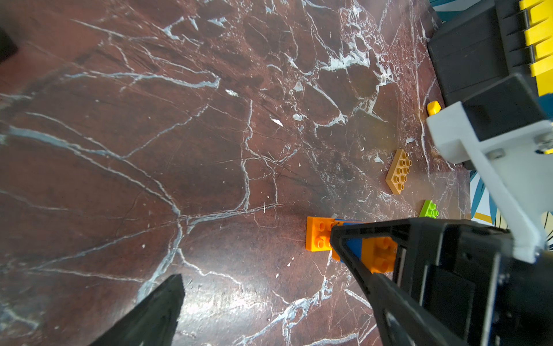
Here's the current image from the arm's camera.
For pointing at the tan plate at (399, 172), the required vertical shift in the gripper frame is down.
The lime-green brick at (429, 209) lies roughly 0.382 metres from the fingertips.
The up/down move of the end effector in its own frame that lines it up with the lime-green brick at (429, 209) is 0.127 metres down.
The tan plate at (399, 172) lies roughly 0.279 metres from the fingertips.
